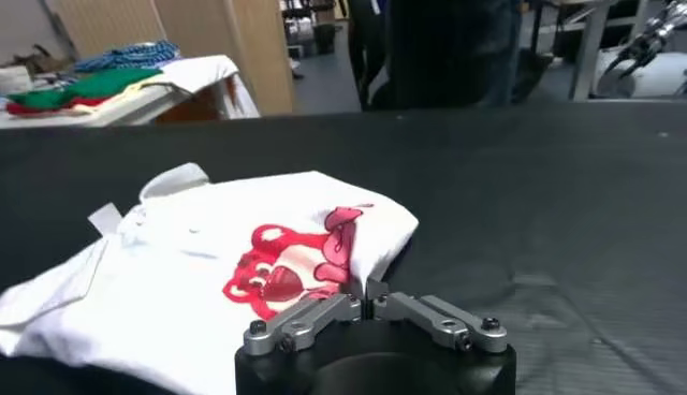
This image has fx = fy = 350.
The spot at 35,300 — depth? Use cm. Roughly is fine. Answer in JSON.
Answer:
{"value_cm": 26}
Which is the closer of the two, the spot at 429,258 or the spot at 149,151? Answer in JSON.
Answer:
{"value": "spot at 429,258"}
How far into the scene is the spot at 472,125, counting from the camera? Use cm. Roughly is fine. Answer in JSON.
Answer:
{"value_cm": 45}
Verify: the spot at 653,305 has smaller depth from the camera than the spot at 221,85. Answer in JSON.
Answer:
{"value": true}
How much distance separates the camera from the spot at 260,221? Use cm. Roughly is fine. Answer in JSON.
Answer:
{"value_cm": 27}
